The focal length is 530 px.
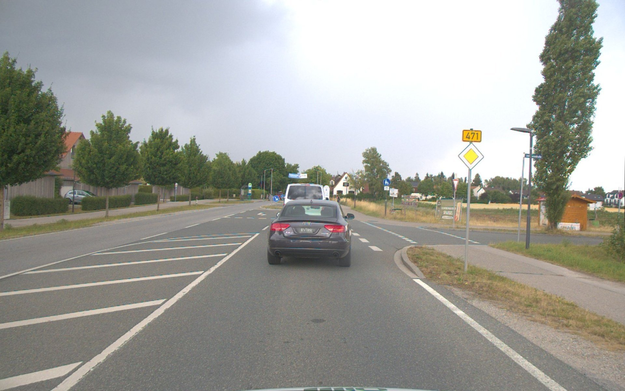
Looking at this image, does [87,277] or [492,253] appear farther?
[492,253]

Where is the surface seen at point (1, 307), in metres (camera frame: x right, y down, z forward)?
(-4.17, 1.44, 6.93)

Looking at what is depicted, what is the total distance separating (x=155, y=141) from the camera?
47.1 meters

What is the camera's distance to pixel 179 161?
46967mm

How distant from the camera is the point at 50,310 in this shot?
6786 mm

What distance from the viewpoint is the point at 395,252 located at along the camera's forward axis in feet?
47.7

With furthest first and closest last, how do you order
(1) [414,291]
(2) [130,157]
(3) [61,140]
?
(2) [130,157] → (3) [61,140] → (1) [414,291]

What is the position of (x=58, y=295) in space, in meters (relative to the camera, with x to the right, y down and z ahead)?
(-3.82, 1.44, 7.73)

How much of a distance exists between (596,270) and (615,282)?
4.89ft

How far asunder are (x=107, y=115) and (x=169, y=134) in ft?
38.4

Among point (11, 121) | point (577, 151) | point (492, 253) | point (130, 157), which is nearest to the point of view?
point (492, 253)

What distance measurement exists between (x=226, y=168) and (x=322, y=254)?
227 feet

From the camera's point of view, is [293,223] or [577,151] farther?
[577,151]

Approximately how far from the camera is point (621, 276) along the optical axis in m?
12.2

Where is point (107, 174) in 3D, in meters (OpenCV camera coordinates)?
(-13.54, -1.12, 33.89)

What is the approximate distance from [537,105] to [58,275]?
97.1 feet

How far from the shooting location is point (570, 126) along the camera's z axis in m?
29.7

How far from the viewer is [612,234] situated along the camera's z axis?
16.6 m

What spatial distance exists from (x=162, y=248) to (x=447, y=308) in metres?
9.50

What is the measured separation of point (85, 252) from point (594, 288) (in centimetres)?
1175

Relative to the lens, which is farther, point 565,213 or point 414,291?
point 565,213

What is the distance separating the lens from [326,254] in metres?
10.4

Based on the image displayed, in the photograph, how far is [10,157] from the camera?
22.4 metres
